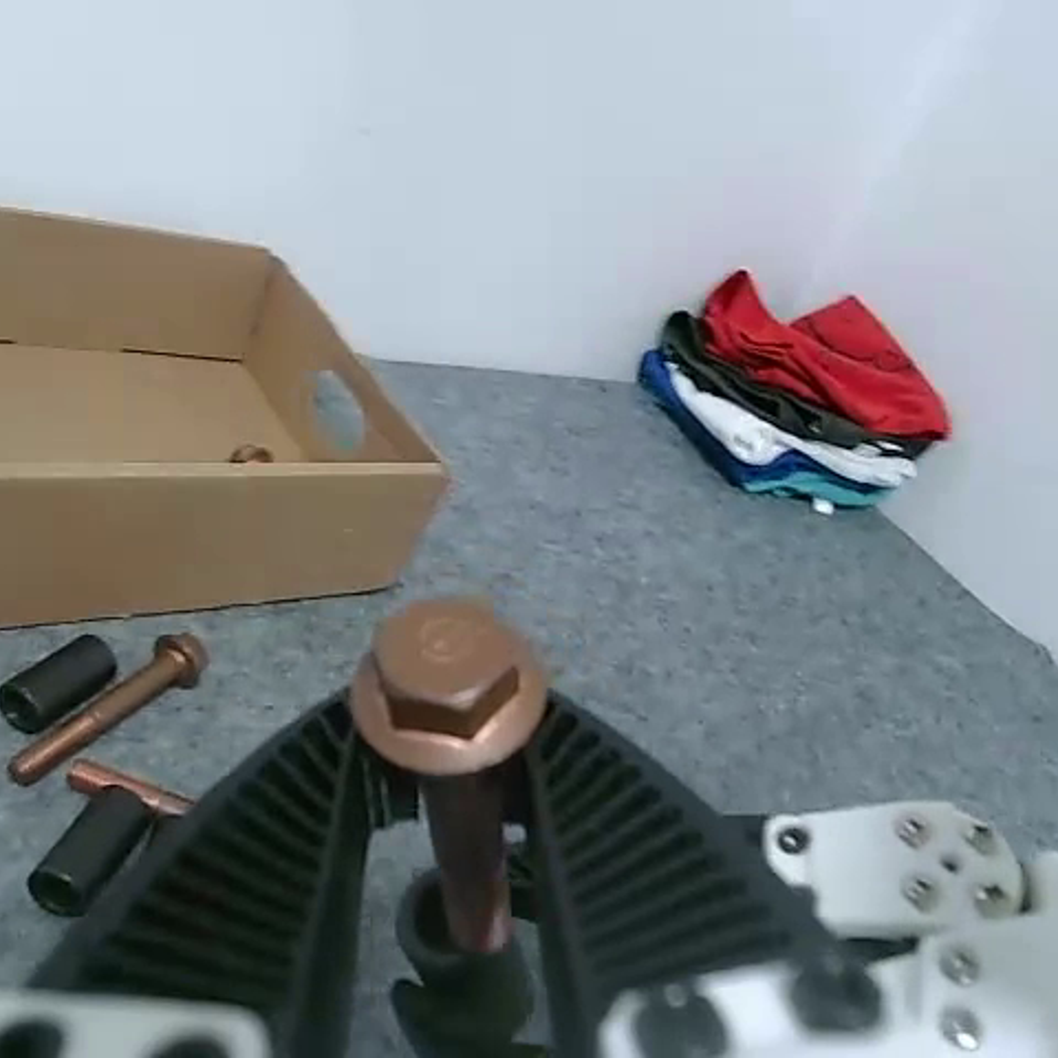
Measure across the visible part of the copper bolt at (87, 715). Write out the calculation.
Physical size ≈ 7.1 cm
Opposite edges: (10, 763), (202, 646)
Apparent size = √((202 - 10)² + (763 - 646)²) = 225 px
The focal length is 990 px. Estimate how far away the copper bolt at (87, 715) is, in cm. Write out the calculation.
Distance from the camera = focal length · physical size / apparent size = 990 · 7.1 / 225 = 31.2 cm
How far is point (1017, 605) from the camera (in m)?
0.681
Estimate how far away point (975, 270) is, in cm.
69.5
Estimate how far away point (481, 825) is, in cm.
11.7
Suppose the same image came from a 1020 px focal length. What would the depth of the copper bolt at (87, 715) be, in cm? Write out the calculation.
Distance from the camera = focal length · physical size / apparent size = 1020 · 7.1 / 225 = 32.2 cm
